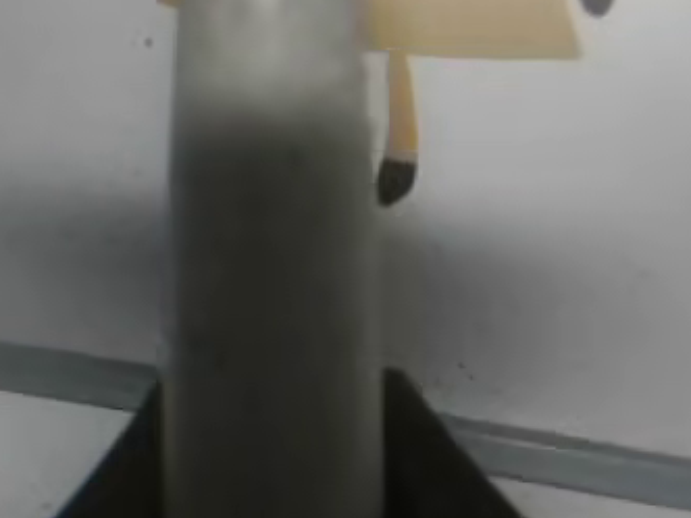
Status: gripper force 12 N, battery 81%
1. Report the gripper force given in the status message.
The gripper force is 12 N.
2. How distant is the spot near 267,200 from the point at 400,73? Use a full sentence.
A string stretched from the point at 400,73 to the spot near 267,200 would measure 3.2 inches.
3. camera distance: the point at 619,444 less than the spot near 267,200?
No.
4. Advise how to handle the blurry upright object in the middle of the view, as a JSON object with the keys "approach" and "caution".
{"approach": "Move back until it is in focus, then close the gripper slowly around its sides", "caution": "Use light force until its material is known"}
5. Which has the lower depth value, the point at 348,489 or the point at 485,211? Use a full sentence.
From the camera's viewpoint, the closer of the point at 348,489 and the point at 485,211 is the point at 348,489.
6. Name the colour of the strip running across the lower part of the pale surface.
Grey
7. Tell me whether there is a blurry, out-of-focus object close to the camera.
Yes, a blurry upright object fills the middle of the view.
